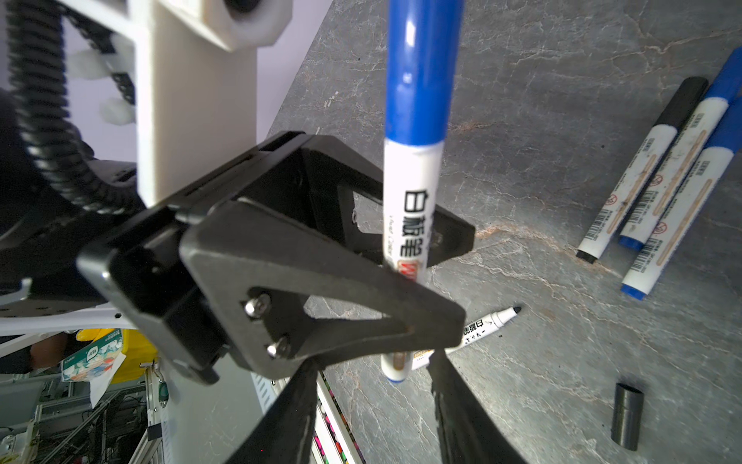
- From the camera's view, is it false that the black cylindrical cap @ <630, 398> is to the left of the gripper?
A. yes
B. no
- A. yes
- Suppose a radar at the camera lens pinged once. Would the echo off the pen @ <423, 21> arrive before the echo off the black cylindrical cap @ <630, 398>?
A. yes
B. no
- A. yes
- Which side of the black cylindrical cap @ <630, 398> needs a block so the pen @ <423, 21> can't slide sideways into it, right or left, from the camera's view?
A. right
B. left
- B. left
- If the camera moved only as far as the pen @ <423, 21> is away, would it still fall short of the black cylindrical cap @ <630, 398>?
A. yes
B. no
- A. yes
